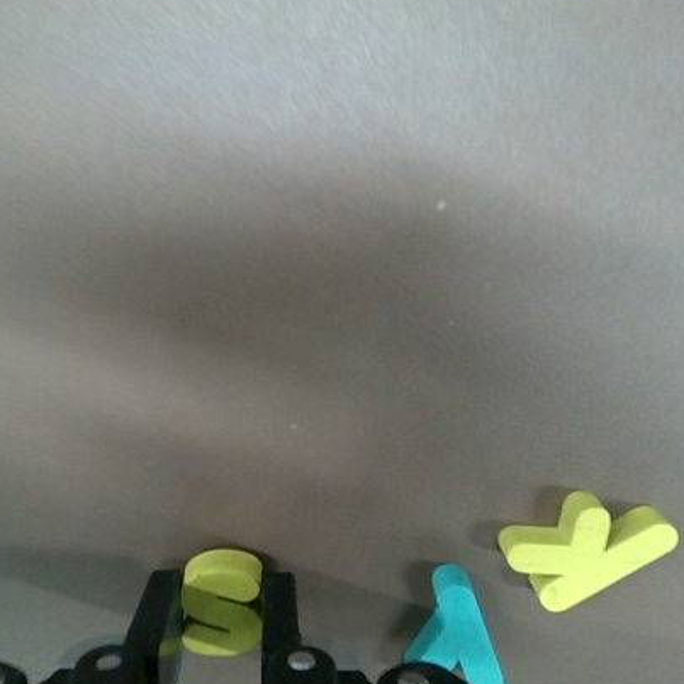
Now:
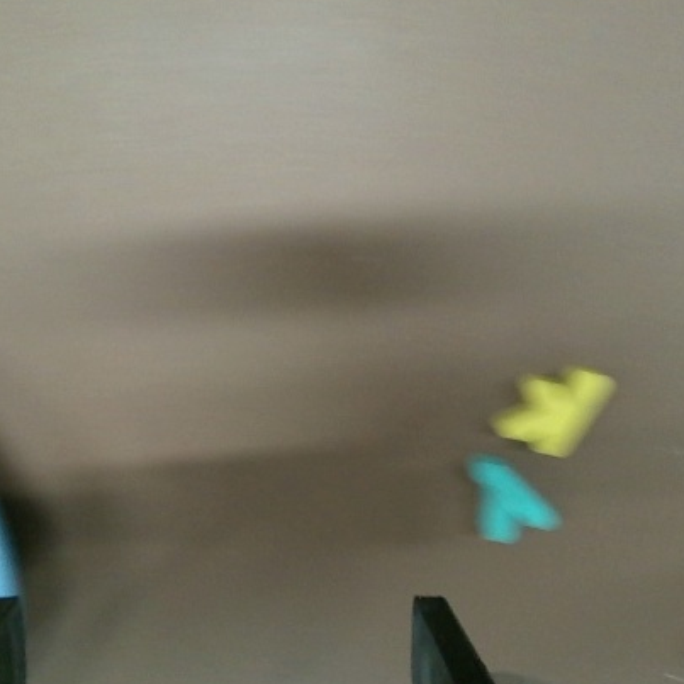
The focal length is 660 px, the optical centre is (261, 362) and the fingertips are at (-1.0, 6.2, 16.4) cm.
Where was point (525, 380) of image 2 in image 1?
[575, 500]
